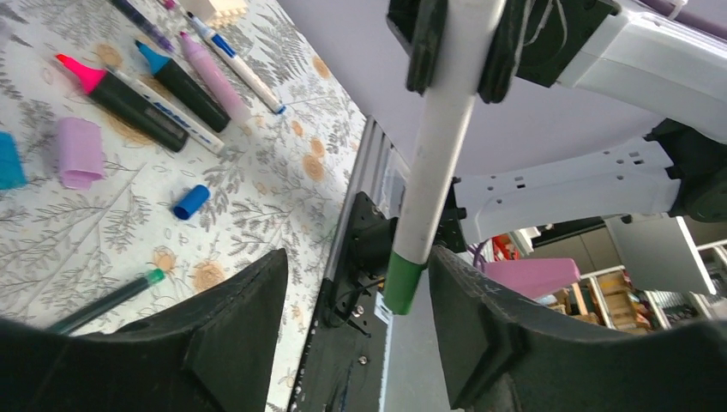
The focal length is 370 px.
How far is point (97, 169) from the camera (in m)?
0.239
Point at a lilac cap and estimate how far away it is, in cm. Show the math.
Pixel: (81, 156)
Endpoints: (79, 118), (83, 189)
Size in pixels = √((83 - 79)² + (189 - 118)²) = 71 px
True size ≈ 4.6 cm
Depth = focal length × true size / size in pixels = 370 × 4.6 / 71 = 24.0 cm
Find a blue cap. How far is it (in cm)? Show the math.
Pixel: (190, 203)
Endpoints: (177, 216), (206, 187)
Size in pixels = √((206 - 177)² + (216 - 187)²) = 41 px
True size ≈ 3.3 cm
Depth = focal length × true size / size in pixels = 370 × 3.3 / 41 = 29.8 cm
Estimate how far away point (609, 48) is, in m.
0.234
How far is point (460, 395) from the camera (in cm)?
9.8
